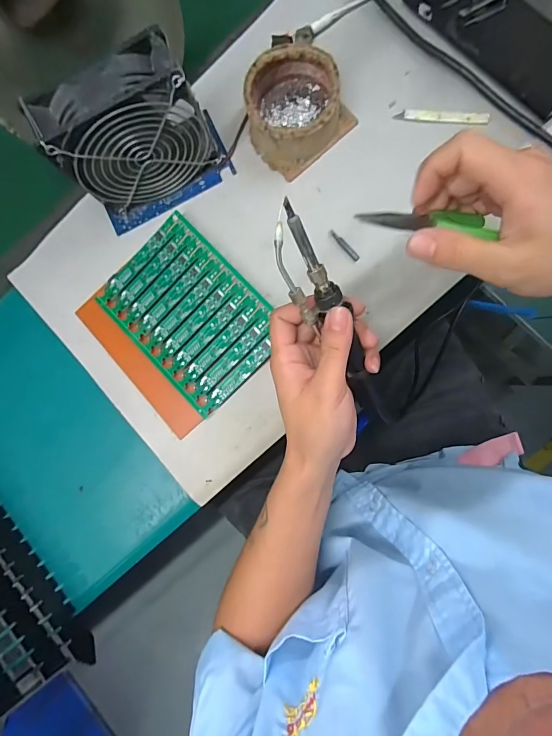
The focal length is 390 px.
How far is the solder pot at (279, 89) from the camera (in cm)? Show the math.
Edge pixels: (250, 141), (336, 65)
Actual span ~ 10.5 cm
Span in the image = sqrt((336 - 250)**2 + (141 - 65)**2) = 115 px
Depth = focal length * actual span / span in the image = 390 * 10.5 / 115 = 35.6 cm
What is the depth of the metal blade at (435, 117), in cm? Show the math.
Edge pixels: (393, 115), (489, 120)
Actual span ~ 8.9 cm
Span in the image = sqrt((489 - 393)**2 + (120 - 115)**2) = 96 px
Depth = focal length * actual span / span in the image = 390 * 8.9 / 96 = 36.2 cm
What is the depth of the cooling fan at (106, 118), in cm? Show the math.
Edge pixels: (39, 151), (182, 71)
Actual span ~ 14.1 cm
Span in the image = sqrt((182 - 39)**2 + (151 - 71)**2) = 164 px
Depth = focal length * actual span / span in the image = 390 * 14.1 / 164 = 33.5 cm
